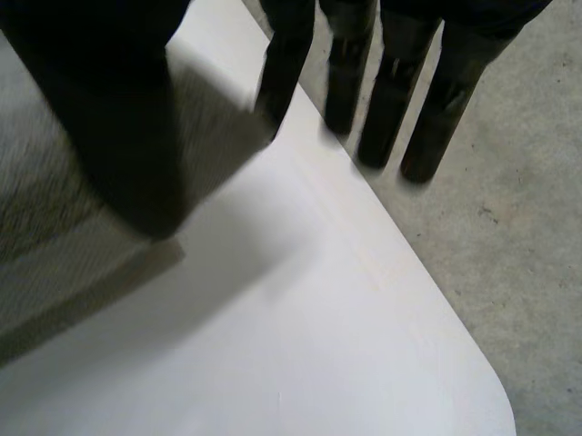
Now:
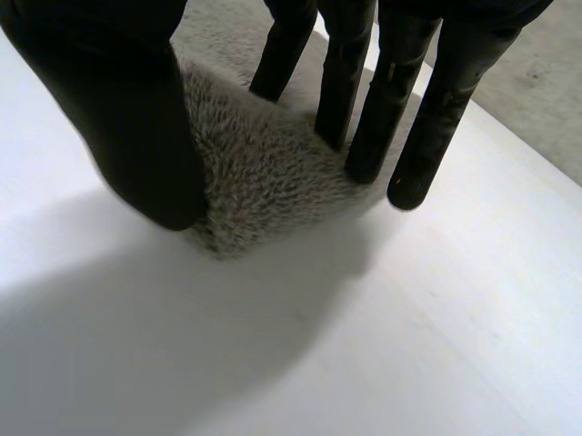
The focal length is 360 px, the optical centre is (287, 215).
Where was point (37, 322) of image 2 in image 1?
out of view
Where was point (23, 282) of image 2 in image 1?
out of view
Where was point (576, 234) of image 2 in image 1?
[360, 292]
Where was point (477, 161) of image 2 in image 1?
[271, 185]
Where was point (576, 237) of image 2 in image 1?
[358, 295]
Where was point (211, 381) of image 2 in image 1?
out of view
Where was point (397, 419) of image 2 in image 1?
out of view
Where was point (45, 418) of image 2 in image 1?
out of view
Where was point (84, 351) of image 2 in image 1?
out of view
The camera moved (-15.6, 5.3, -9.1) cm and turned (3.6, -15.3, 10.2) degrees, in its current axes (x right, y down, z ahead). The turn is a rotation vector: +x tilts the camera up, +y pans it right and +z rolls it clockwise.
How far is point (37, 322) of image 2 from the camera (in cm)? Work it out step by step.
In image 1: out of view, so can't triangulate
Depth ≈ 18.8 cm
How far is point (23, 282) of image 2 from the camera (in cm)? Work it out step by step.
In image 1: out of view, so can't triangulate
Depth ≈ 19.5 cm
